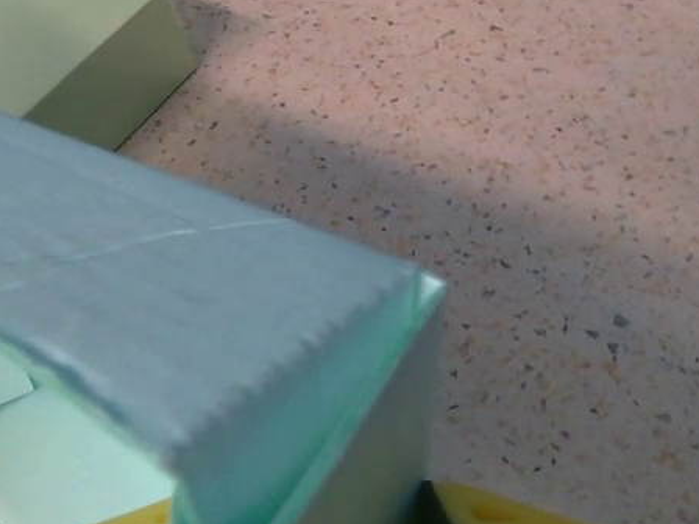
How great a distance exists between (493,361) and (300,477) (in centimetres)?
12.9

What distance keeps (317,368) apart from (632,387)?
0.138 m

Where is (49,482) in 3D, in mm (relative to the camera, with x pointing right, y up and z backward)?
(-82, -60, -160)

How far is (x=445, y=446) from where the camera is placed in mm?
170

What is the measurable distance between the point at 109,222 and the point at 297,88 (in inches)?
7.41

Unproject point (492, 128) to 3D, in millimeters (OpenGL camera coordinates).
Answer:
(51, 48, -225)

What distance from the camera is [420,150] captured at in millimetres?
226

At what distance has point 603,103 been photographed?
0.223 metres

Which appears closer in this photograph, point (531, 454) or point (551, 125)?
point (531, 454)

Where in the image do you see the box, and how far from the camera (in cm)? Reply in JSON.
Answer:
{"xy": [134, 314], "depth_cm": 6.4}

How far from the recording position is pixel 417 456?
0.273ft

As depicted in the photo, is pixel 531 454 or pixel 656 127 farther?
pixel 656 127

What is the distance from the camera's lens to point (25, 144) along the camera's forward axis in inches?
3.90

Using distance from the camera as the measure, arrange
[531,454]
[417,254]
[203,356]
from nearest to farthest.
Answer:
[203,356], [531,454], [417,254]

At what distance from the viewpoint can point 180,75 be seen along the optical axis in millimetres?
265

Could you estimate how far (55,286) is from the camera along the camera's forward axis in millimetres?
68

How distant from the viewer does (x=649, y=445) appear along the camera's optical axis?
0.529ft

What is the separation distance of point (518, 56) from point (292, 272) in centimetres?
20.1
